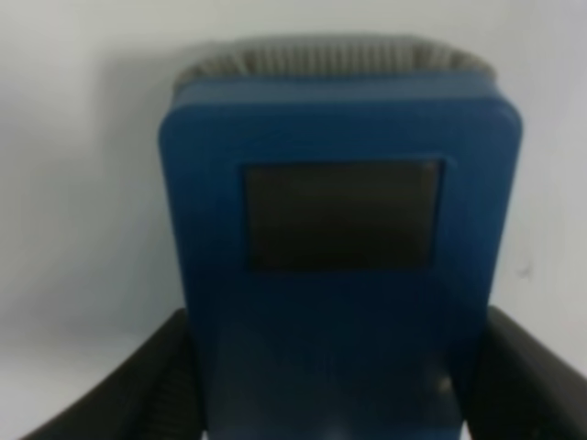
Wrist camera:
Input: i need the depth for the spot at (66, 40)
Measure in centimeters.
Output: roughly 10.4 centimeters
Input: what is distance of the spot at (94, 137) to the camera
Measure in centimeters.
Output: roughly 11.3 centimeters
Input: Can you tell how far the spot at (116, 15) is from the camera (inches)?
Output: roughly 4.0 inches
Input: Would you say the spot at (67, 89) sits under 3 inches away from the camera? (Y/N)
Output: N
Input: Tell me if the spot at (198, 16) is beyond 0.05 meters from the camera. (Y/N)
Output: Y
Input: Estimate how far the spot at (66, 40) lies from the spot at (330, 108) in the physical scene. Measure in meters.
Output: roughly 0.055 meters
